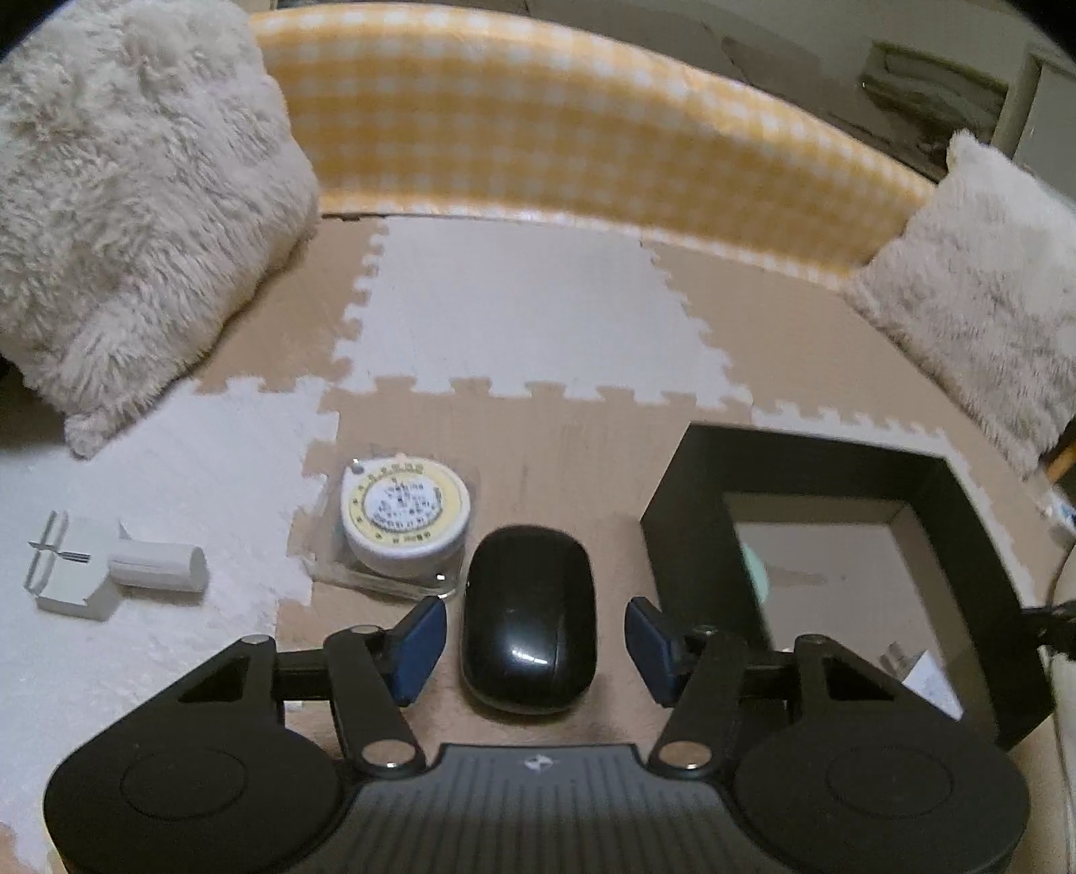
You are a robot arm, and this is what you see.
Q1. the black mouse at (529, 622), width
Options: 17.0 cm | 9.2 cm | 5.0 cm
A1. 5.0 cm

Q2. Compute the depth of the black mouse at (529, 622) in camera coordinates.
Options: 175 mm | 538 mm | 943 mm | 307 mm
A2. 175 mm

